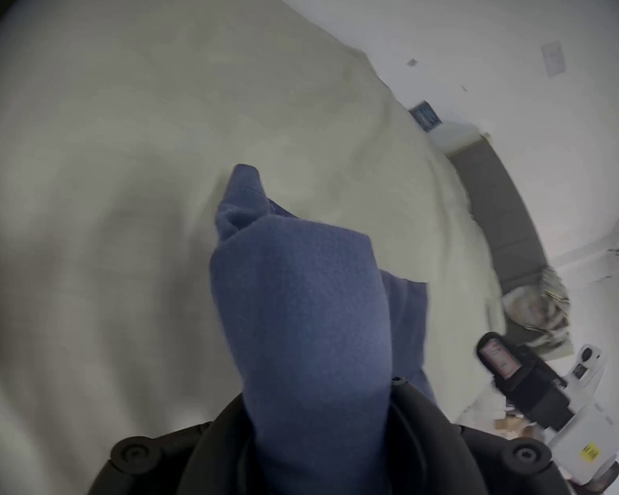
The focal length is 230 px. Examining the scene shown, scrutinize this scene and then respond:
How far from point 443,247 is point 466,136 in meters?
1.138

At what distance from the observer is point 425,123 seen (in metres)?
1.027

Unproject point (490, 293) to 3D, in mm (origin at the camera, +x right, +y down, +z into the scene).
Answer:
(687, 163, 668)

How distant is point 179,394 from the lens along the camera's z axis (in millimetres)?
78

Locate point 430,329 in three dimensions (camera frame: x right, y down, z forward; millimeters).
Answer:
(165, 109, 266)

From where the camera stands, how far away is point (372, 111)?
40.2 centimetres

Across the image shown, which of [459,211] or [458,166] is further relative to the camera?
[458,166]

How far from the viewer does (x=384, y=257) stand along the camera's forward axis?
0.233 m

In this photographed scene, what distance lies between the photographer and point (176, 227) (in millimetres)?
106

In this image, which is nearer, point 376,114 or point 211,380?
point 211,380

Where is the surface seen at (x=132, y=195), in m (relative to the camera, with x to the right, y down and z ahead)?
(-0.091, -0.029, 0.093)

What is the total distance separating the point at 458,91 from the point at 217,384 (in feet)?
4.505

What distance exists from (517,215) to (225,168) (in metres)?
1.157

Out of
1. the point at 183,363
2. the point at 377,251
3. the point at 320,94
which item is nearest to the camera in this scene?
the point at 183,363

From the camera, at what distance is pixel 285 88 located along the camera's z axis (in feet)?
0.703

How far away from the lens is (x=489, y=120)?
903mm

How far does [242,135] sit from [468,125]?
4.610ft

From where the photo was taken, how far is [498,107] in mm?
811

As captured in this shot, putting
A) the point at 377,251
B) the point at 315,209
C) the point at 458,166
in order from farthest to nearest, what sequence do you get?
the point at 458,166, the point at 377,251, the point at 315,209

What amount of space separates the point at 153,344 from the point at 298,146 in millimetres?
186

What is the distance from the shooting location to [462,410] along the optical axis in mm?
282

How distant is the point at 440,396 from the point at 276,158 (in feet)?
1.162

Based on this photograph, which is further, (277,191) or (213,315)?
(277,191)
